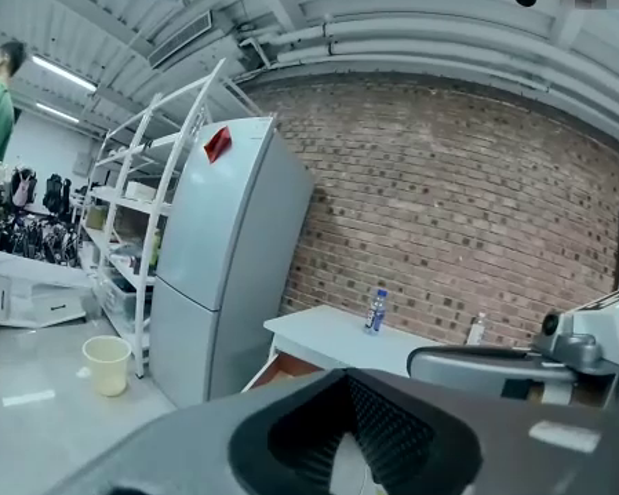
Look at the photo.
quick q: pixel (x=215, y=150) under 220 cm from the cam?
yes
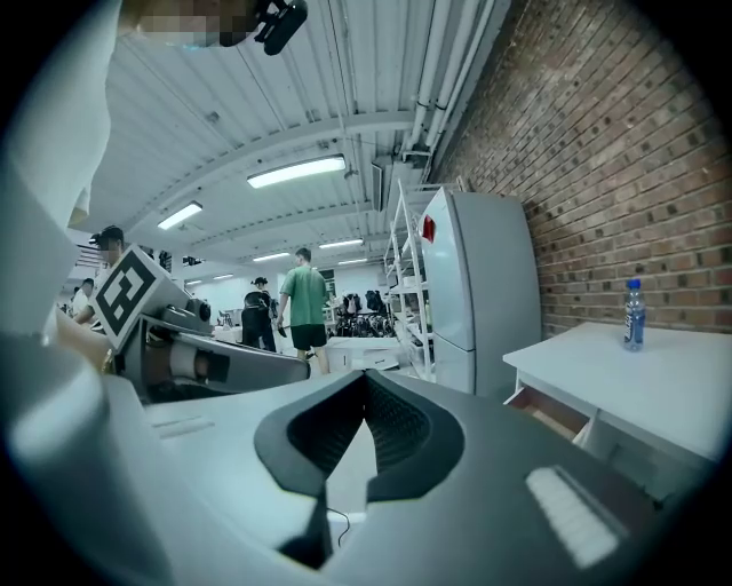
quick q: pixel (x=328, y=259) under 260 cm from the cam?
no
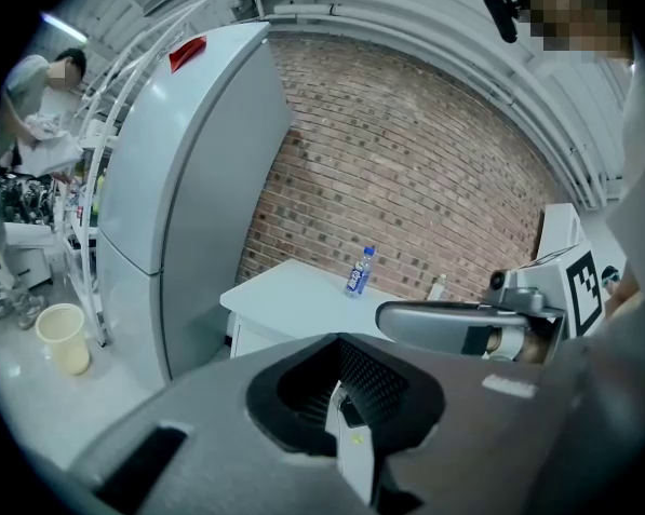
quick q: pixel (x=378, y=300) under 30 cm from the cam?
no
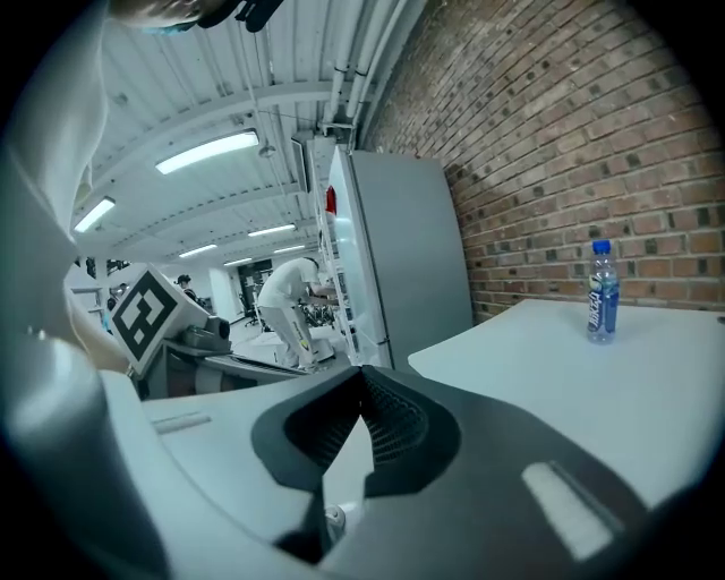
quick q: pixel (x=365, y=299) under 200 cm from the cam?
yes
